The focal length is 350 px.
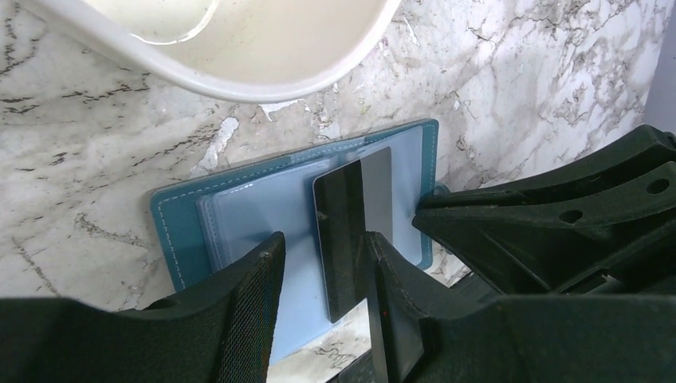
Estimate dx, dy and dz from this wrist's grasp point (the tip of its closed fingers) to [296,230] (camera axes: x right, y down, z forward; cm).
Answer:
(-1.4, -0.2, 1.4)

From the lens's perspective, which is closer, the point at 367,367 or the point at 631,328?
the point at 631,328

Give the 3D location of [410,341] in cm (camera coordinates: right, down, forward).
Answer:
(1.2, 2.5, 5.9)

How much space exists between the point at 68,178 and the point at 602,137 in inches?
21.05

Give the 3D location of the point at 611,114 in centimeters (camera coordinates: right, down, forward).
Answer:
(33.9, -10.2, 42.9)

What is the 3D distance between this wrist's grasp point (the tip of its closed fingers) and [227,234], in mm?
40

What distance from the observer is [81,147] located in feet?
0.35

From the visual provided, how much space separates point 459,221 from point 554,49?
7.82 inches

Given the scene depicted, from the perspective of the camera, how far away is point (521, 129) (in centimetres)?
28.8

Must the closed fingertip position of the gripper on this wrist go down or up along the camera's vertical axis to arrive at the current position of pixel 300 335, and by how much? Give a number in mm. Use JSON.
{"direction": "down", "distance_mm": 56}

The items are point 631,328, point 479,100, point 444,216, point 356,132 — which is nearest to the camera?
point 631,328

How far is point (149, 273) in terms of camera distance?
5.14 inches

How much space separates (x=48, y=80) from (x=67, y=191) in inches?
1.30

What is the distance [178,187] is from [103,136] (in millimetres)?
28

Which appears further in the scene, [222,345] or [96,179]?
[96,179]

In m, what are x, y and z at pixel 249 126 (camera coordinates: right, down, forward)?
(-0.037, -0.028, 0.139)

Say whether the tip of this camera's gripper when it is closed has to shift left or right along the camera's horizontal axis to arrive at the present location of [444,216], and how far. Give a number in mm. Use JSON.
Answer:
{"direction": "right", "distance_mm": 66}

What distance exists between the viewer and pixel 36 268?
0.354 feet

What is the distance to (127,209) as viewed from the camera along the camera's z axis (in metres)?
0.12

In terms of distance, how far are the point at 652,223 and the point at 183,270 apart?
0.19 metres

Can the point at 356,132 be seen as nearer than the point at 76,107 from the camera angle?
No

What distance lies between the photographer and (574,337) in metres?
0.03

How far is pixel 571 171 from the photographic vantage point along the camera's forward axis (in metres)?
0.18

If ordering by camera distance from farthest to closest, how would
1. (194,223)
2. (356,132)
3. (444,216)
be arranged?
(444,216)
(356,132)
(194,223)

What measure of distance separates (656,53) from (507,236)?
51.0 cm

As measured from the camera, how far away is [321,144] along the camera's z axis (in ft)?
0.54

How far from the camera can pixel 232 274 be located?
94mm
